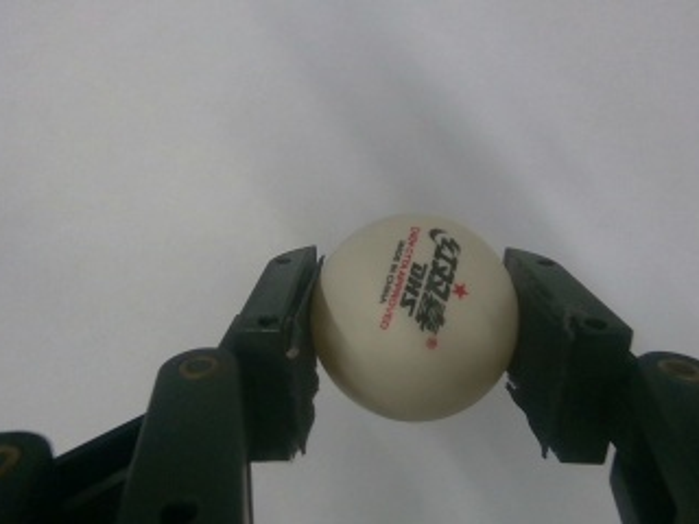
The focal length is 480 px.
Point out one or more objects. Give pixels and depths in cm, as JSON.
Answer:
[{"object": "white ping-pong ball", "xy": [413, 317], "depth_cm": 8.1}]

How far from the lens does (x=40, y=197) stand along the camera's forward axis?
20.2 cm

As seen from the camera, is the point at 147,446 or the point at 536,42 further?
the point at 536,42

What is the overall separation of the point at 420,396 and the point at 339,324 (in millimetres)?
19

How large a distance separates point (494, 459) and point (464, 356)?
0.467 feet

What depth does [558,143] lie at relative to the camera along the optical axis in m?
0.217

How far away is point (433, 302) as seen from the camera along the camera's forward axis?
0.082 metres

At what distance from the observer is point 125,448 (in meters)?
0.067

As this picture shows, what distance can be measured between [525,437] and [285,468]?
10.2cm

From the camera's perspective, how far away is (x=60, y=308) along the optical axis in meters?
0.197

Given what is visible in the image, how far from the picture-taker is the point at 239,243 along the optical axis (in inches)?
8.04

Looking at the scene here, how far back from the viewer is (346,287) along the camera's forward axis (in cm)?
8.6

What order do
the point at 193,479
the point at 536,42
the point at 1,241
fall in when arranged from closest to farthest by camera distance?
1. the point at 193,479
2. the point at 1,241
3. the point at 536,42

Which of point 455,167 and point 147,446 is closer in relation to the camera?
point 147,446

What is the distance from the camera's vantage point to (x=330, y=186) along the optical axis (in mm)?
209

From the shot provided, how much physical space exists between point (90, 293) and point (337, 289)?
15.3 cm

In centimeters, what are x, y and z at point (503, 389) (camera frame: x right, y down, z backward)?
(6.6, 5.5, -20.2)

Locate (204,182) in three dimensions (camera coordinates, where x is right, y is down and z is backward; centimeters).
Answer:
(-6.3, -3.4, -20.7)
